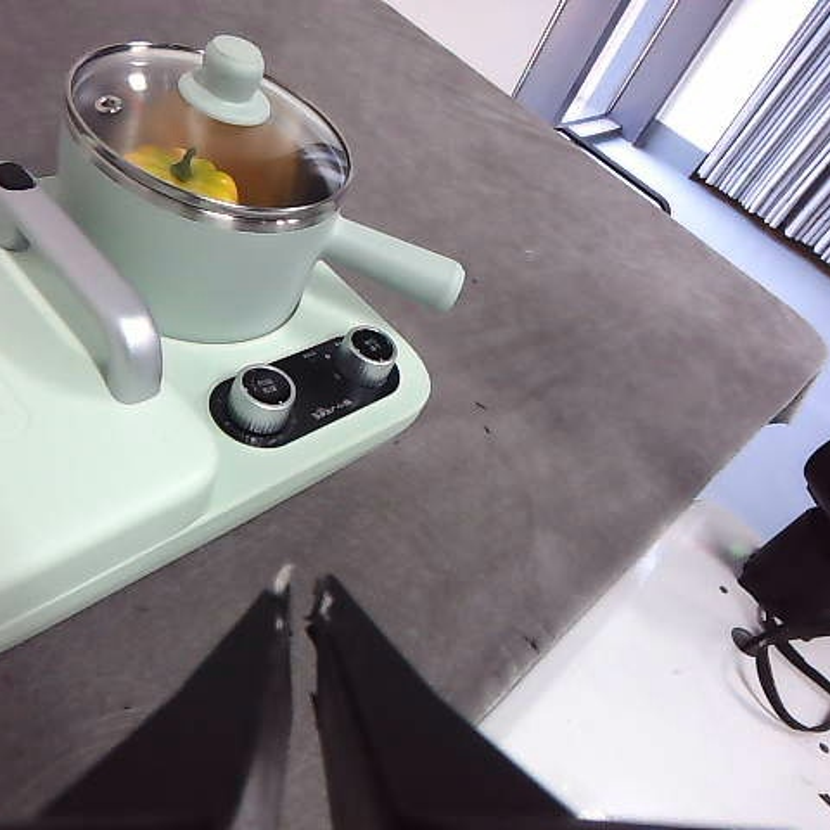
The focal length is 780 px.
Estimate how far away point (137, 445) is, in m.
0.337
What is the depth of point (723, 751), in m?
0.432
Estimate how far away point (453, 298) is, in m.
0.451
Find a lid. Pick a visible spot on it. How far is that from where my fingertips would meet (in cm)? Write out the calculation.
Where the fingertips would meet: at (310, 604), depth ≈ 12.3 cm
Lid: at (189, 125), depth ≈ 40.2 cm
Forward = object depth − fingertip depth = 40.2 − 12.3 = 27.9 cm
Right of the fingertips ≈ -5.9 cm
Down from the fingertips ≈ -17.8 cm
Total distance = √(forward² + right² + down²) = √(27.9² + (-5.9)² + (-17.8)²) = 33.6 cm
